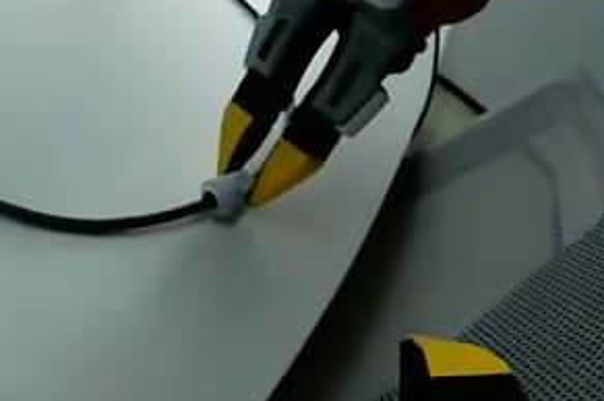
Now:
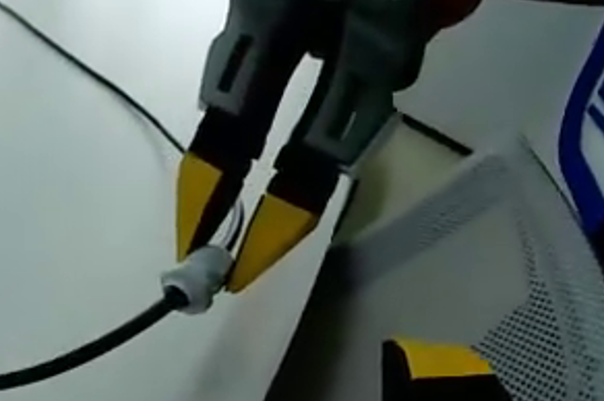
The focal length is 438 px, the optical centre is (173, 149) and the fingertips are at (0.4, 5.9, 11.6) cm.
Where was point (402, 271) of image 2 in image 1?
[470, 181]
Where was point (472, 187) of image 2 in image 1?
[539, 110]
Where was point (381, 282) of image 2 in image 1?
[449, 190]
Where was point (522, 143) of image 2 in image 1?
[585, 77]
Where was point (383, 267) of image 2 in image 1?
[452, 176]
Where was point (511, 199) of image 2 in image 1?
[578, 124]
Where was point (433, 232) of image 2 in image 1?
[500, 147]
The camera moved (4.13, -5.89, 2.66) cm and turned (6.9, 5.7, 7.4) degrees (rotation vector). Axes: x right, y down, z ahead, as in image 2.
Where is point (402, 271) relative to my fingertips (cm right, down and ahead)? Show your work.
Match in image 1: (470, 181)
Lens distortion: too large to triangulate
Depth: about 28.1 cm
Right of the camera: about 16.8 cm
Down from the camera: about 9.0 cm
From the fingertips = (right, down, depth) - fingertips = (16.8, 9.0, 28.1) - (0.4, 5.9, 11.6) = (16.4, 3.1, 16.5) cm
Between the fingers? no
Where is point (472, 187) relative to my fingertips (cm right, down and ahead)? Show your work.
Match in image 1: (539, 110)
Lens distortion: too large to triangulate
Depth: about 25.2 cm
Right of the camera: about 20.8 cm
Down from the camera: about 2.6 cm
From the fingertips = (right, down, depth) - fingertips = (20.8, 2.6, 25.2) - (0.4, 5.9, 11.6) = (20.4, -3.3, 13.6) cm
Between the fingers? no
